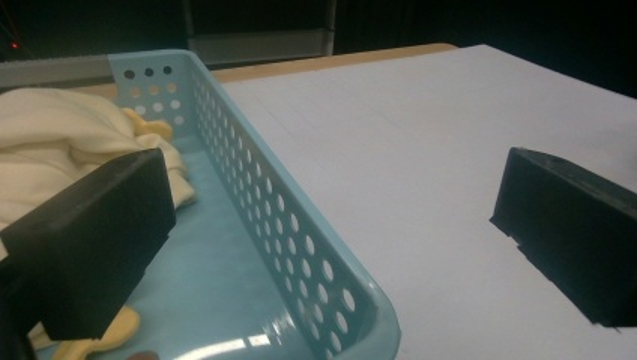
(1) The point at column 265, row 194 or the point at column 367, row 197, which one's closer? Use a full sentence.
Solution: In this photo, of the point at column 367, row 197 and the point at column 265, row 194, the one closer to the camera is the point at column 265, row 194.
(2) Given the point at column 268, row 200 and the point at column 313, row 255, return the one farther from the camera. Use a full sentence.
Solution: In this photo, of the point at column 268, row 200 and the point at column 313, row 255, the more distant one is the point at column 268, row 200.
(3) Where in the image do you see the cloth, and how far from the camera (in inches)? Write "skip" for anything that's not in the picture.
Solution: column 66, row 143, 7.2 inches
